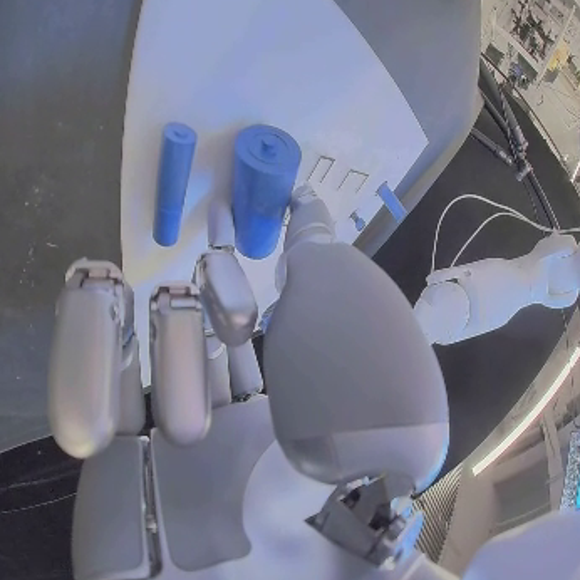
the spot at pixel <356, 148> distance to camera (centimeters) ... 18.0
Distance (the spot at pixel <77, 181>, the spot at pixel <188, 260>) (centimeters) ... 8.8
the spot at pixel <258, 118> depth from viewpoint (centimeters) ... 10.1
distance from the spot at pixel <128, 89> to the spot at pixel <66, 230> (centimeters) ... 6.5
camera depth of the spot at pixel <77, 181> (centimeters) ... 6.5
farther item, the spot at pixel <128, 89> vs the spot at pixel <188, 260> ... spot at pixel <188, 260>
